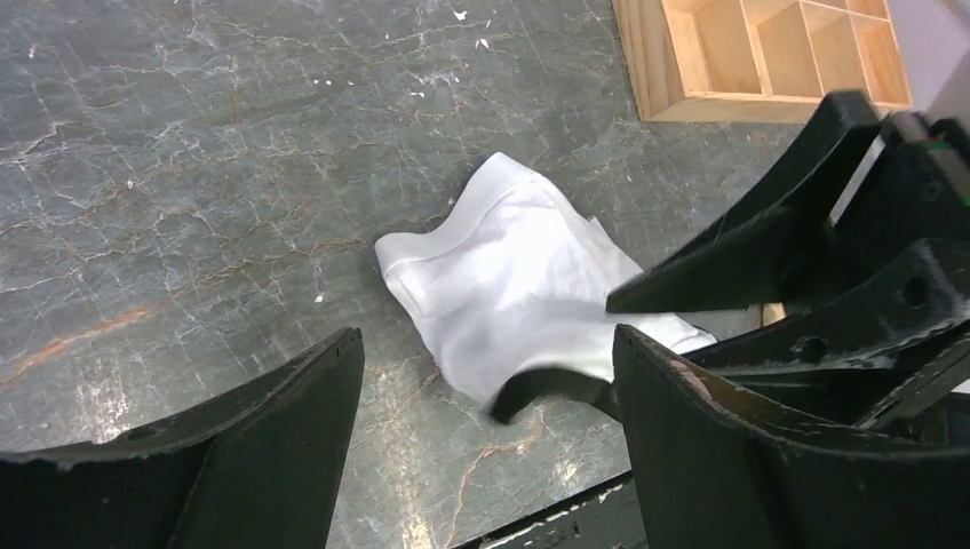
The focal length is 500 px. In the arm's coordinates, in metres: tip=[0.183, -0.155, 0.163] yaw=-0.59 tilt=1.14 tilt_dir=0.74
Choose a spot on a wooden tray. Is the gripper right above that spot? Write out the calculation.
Wooden tray: pixel (732, 60)
Where the gripper would land: (359, 356)
Offset right in the picture ~ 0.329 m
Offset up in the picture ~ 0.281 m
Picture right, in the arm's axes = (cos(yaw), sin(yaw)) = (cos(-0.59), sin(-0.59)) = (0.831, -0.556)
Picture up, in the arm's axes = (-sin(yaw), cos(yaw)) = (0.556, 0.831)
Move = offset right * picture right + offset up * picture up = 0.329 * (0.831, -0.556) + 0.281 * (0.556, 0.831) = (0.430, 0.051) m
Goal = tip + move = (0.183, -0.155) + (0.430, 0.051) = (0.613, -0.104) m
Length of the move = sqrt(0.430**2 + 0.051**2) = 0.433 m
Lined up (within 0.02 m)? 0.433 >= 0.02, so no
